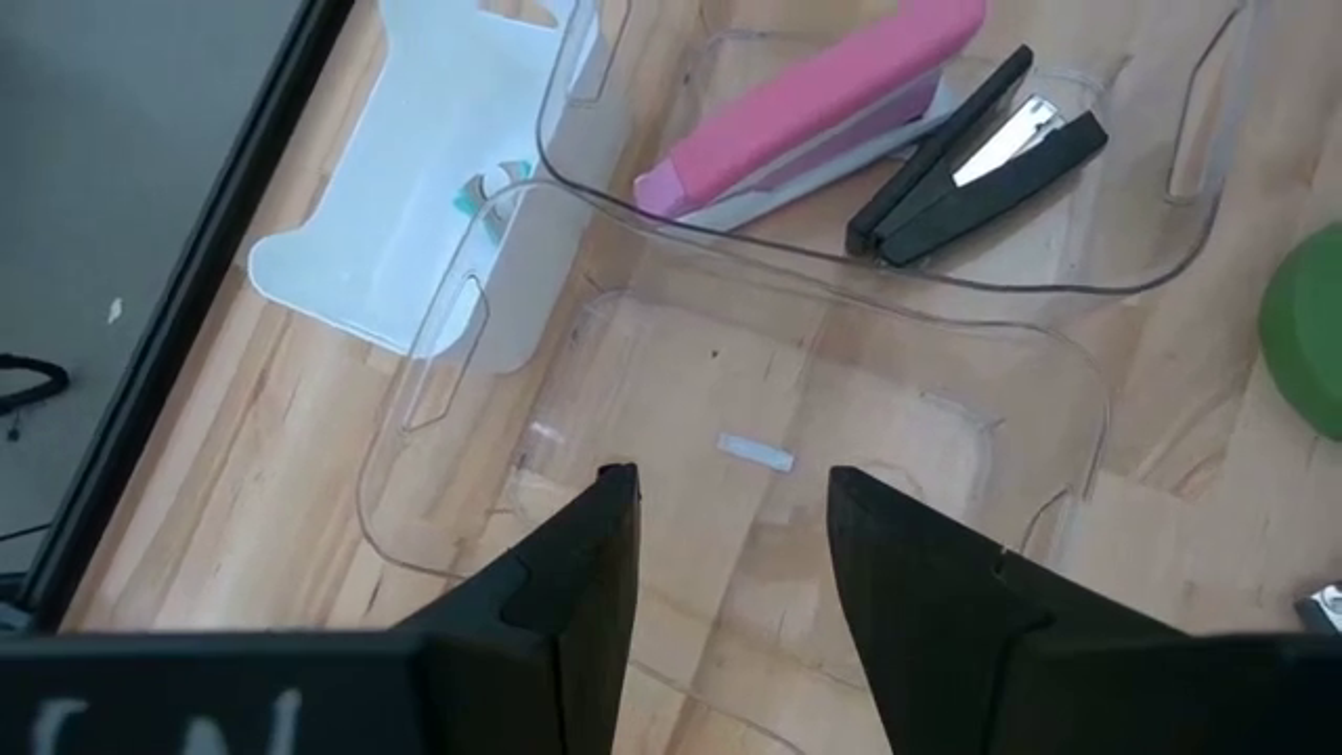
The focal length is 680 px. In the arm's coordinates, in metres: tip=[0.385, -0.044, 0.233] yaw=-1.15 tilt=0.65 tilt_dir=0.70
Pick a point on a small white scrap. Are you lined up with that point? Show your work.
Small white scrap: pixel (747, 449)
Spot straight below the gripper: (799, 549)
Error right in the image: about -0.025 m
Error up in the image: about 0.050 m
Image right, in the arm's axes = (cos(yaw), sin(yaw)) = (cos(-1.15), sin(-1.15)) = (0.408, -0.913)
Image up, in the arm's axes = (-sin(yaw), cos(yaw)) = (0.913, 0.408)
Move = error right * image right + error up * image up = -0.025 * (0.408, -0.913) + 0.050 * (0.913, 0.408) = (0.035, 0.043) m
Goal = tip + move = (0.385, -0.044) + (0.035, 0.043) = (0.420, -0.001) m
Length of the move = sqrt(0.035^2 + 0.043^2) = 0.055 m
Lined up (within 0.02 m)? 0.055 >= 0.02, so no
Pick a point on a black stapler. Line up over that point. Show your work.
Black stapler: pixel (938, 200)
Spot straight below the gripper: (799, 549)
Error right in the image: about 0.077 m
Error up in the image: about 0.165 m
Image right, in the arm's axes = (cos(yaw), sin(yaw)) = (cos(-1.15), sin(-1.15)) = (0.408, -0.913)
Image up, in the arm's axes = (-sin(yaw), cos(yaw)) = (0.913, 0.408)
Move = error right * image right + error up * image up = 0.077 * (0.408, -0.913) + 0.165 * (0.913, 0.408) = (0.182, -0.003) m
Goal = tip + move = (0.385, -0.044) + (0.182, -0.003) = (0.567, -0.047) m
Length of the move = sqrt(0.182^2 + (-0.003)^2) = 0.182 m
Lined up to begin with (within 0.02 m)? 0.182 >= 0.02, so no
